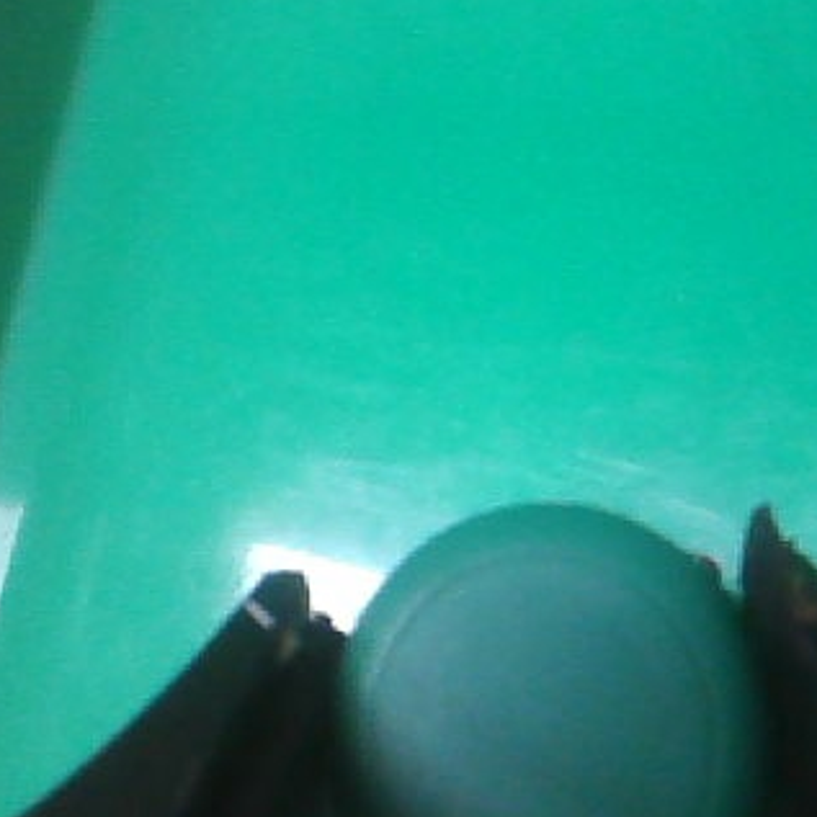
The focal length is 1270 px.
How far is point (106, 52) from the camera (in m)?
0.238
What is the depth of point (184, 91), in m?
0.231
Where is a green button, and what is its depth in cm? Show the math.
Pixel: (552, 717)
Edges: (341, 733), (759, 733)
Apparent span = 759 - 341 = 418 px
Physical span: about 2.9 cm
Distance from the camera = focal length * physical span / apparent span = 1270 * 2.9 / 418 = 8.8 cm
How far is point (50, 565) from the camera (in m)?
0.207
